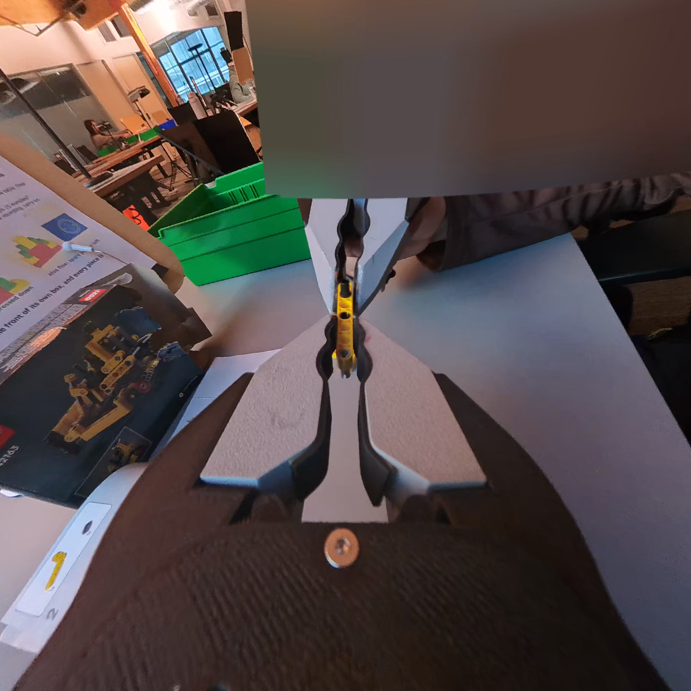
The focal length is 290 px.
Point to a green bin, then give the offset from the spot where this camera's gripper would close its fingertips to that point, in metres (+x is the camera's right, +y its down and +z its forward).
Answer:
[231, 231], offset (-0.157, -0.142, 0.249)

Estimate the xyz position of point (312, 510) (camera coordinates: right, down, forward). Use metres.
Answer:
(-0.022, 0.108, 0.190)

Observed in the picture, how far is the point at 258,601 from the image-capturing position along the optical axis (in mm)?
44

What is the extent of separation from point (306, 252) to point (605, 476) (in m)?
0.392

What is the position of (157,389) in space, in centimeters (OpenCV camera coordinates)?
(-17.4, 4.0, 26.9)

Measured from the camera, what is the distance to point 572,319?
22.9 centimetres

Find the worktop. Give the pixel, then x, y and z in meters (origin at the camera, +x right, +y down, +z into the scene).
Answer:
(505, 355), at (0.124, 0.008, 0.225)

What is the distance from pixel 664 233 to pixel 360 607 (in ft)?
1.482

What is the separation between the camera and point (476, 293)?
0.281 m

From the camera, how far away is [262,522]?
5.6 centimetres

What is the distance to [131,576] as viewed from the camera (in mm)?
50

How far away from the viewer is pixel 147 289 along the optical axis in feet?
0.920

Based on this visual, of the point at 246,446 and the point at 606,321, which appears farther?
the point at 606,321

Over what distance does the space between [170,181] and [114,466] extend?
564.6 cm

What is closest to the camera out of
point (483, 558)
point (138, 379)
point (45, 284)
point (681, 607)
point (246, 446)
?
point (483, 558)

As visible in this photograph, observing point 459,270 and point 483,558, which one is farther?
point 459,270

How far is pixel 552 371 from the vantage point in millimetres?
205

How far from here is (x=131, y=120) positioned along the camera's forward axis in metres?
4.614

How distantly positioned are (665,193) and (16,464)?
1.812ft
